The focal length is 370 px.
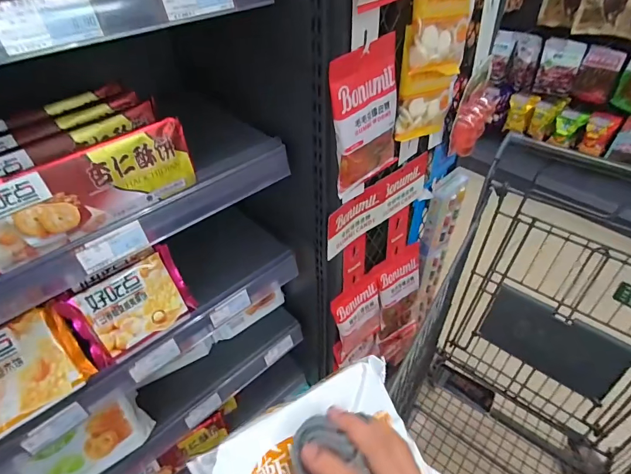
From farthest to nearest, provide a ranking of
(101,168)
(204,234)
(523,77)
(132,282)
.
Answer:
(523,77) → (204,234) → (132,282) → (101,168)

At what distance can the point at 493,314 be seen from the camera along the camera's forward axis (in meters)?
0.89

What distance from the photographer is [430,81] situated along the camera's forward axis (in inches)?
21.43

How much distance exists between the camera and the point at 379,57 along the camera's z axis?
480 mm

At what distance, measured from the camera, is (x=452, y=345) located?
97.7cm

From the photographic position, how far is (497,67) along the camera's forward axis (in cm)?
204.3

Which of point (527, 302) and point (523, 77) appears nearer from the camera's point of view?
point (527, 302)

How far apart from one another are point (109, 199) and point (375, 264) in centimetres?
52.8

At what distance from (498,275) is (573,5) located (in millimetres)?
1567

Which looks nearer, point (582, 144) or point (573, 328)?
point (573, 328)

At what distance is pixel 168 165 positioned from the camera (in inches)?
17.31

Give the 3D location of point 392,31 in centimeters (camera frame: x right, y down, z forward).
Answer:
(9.8, -26.1, 48.0)

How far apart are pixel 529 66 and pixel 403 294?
1686 mm

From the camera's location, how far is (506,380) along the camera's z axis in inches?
36.10

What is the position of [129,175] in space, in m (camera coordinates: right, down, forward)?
(-0.209, -0.068, 0.415)

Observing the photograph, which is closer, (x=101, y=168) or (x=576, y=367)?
(x=101, y=168)

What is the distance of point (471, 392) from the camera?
98.8 centimetres

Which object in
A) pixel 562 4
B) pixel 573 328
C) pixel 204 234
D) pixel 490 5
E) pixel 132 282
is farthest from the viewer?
pixel 562 4

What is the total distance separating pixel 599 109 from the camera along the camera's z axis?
6.109ft

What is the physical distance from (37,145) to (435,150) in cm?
62.5

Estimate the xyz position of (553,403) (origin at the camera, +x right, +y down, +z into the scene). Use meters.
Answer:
(0.541, 0.379, 0.863)

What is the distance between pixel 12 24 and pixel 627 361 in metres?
1.06

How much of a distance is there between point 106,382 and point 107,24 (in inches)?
17.83
